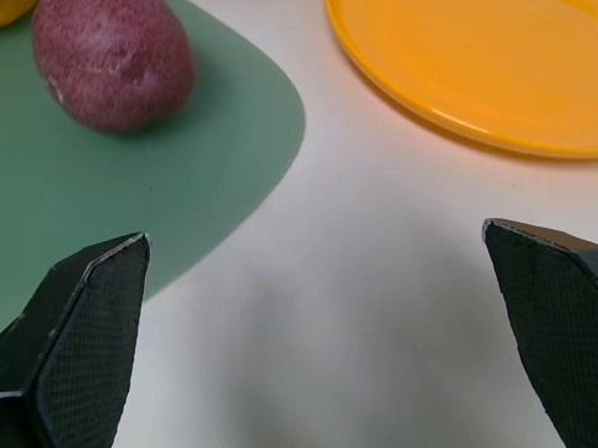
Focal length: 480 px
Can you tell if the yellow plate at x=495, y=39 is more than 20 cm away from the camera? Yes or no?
Yes
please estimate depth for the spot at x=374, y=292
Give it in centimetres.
Roughly 17.4 cm from the viewpoint.
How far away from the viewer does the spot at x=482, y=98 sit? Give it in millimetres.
Roughly 238 mm from the viewpoint.
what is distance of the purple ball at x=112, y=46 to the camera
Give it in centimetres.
It's roughly 16.0 cm from the lens.
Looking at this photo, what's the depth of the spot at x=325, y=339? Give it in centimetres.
Depth: 16.2 cm.
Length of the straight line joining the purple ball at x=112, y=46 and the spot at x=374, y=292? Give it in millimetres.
126 mm
